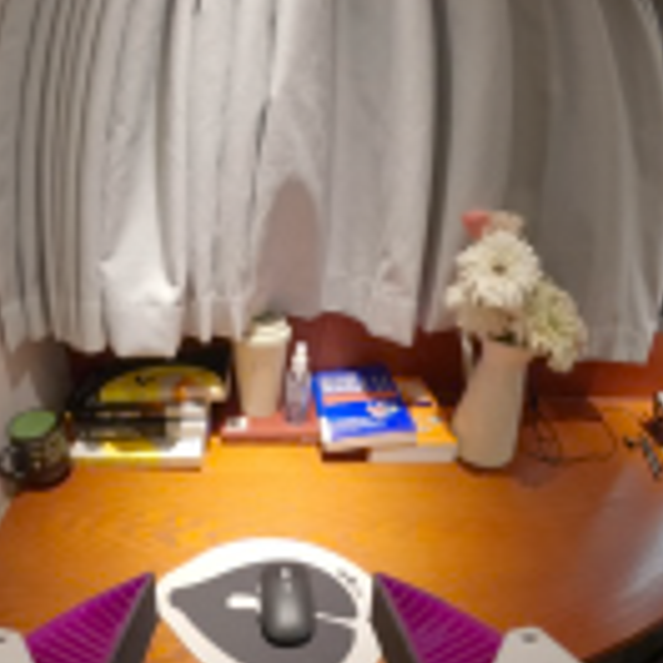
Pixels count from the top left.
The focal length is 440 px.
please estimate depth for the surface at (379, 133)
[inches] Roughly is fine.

25

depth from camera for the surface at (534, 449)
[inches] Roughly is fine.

29

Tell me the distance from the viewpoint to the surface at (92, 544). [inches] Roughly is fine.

18

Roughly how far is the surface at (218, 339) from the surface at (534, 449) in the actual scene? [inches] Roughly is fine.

25

